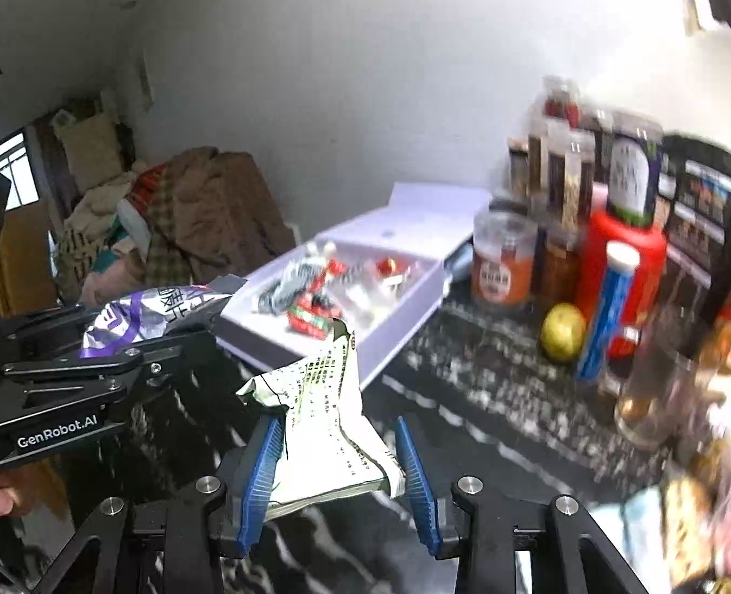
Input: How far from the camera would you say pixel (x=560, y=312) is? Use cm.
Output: The depth is 31.7 centimeters.
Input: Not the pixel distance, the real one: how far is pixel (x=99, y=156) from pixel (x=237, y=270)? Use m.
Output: 2.530 meters
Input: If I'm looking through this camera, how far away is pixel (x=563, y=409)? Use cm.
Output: About 27.0 centimeters.
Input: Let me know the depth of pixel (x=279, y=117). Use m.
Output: About 0.864 meters.
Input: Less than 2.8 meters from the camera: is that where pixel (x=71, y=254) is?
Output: Yes
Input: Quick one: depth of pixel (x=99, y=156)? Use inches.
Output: Approximately 80.6 inches.
